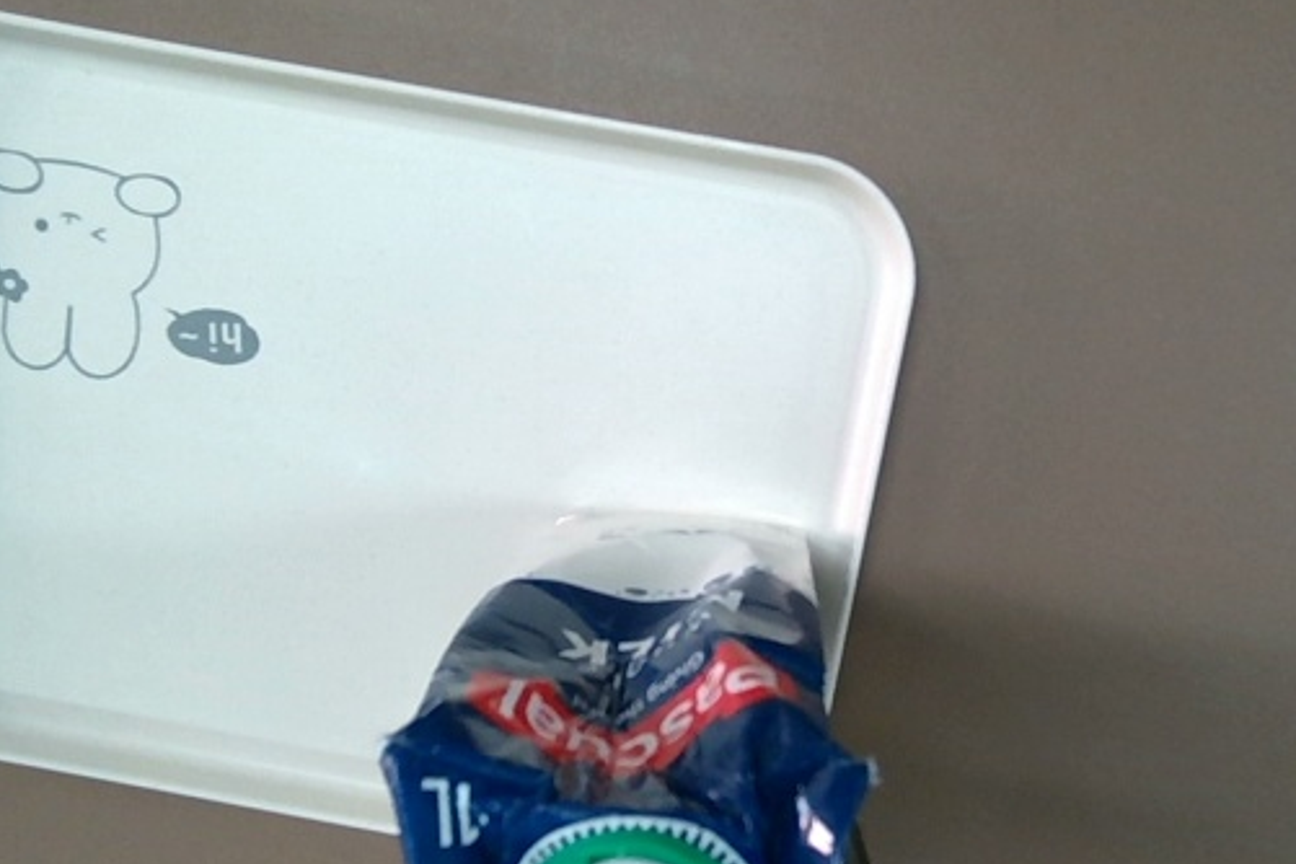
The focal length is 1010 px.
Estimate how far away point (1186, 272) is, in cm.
29.1
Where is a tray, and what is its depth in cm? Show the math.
Pixel: (267, 340)
Opposite edges: (288, 811), (414, 90)
Apparent size = √((414 - 288)² + (811 - 90)²) = 732 px
Physical size ≈ 22.6 cm
Depth = focal length × physical size / apparent size = 1010 × 22.6 / 732 = 31.2 cm
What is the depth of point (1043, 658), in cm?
30.8
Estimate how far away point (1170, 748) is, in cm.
31.1
